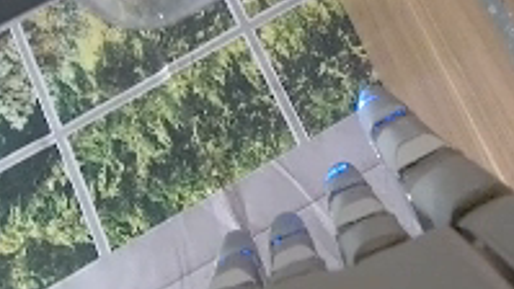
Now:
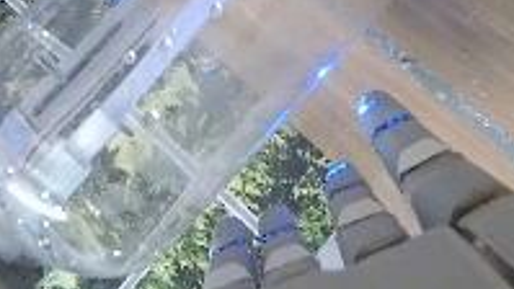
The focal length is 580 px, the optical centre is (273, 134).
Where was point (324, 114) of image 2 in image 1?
[371, 5]
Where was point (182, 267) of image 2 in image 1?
[193, 92]
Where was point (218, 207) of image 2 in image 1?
[244, 51]
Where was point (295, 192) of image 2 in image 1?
[322, 68]
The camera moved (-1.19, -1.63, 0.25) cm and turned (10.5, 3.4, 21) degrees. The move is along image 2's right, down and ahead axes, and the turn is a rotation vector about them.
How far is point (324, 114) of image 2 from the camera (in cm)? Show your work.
Match in image 1: (371, 5)
Lens distortion: small, but non-square pixels can throw off triangulation
Depth ~ 44.3 cm
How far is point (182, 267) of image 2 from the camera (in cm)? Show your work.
Match in image 1: (193, 92)
Lens distortion: small, but non-square pixels can throw off triangulation
Depth ~ 52.4 cm
